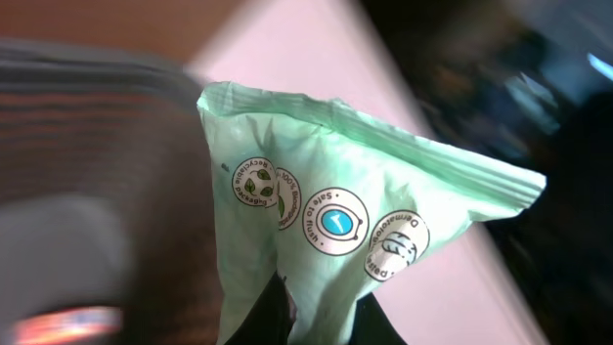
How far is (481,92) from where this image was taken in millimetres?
523

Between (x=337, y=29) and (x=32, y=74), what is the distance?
0.464 metres

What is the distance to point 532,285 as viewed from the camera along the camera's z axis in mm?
546

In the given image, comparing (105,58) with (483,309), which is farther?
(483,309)

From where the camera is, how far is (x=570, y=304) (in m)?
0.524

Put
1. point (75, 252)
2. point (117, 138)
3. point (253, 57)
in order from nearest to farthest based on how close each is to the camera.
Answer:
1. point (117, 138)
2. point (75, 252)
3. point (253, 57)

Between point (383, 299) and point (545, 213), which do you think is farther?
point (383, 299)

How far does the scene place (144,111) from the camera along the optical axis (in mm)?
324

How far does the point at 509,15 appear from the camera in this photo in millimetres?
487

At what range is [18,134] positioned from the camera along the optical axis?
259mm

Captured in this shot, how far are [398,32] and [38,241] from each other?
2.021 ft

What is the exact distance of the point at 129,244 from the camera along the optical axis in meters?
0.443

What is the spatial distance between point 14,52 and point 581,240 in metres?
0.711

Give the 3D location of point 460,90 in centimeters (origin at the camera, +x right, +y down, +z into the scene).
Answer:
(26.4, -14.0, 53.7)

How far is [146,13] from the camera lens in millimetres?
541

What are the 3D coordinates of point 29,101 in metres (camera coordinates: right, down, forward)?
(-0.203, -0.052, 0.234)

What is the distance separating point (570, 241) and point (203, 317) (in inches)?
22.54

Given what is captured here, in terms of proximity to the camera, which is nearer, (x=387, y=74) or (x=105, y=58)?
(x=105, y=58)

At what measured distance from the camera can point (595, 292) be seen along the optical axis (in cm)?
50.2

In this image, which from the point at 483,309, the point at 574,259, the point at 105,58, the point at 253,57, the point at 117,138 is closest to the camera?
the point at 105,58

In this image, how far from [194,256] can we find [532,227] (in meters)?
0.540

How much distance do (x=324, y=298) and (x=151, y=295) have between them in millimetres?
435

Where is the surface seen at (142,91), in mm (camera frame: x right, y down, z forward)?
(-152, -75, 295)
